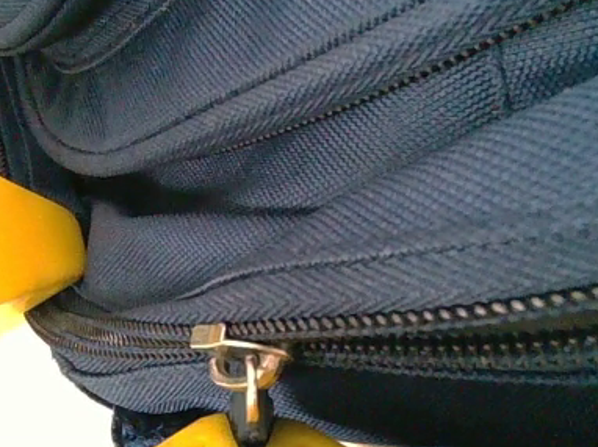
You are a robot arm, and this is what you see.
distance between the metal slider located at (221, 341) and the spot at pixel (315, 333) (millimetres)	15
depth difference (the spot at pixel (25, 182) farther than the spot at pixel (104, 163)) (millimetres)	20
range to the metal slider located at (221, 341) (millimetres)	92
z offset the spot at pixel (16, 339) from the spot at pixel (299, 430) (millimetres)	162
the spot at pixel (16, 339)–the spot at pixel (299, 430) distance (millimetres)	202
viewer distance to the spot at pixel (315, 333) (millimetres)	86
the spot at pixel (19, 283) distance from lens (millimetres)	112
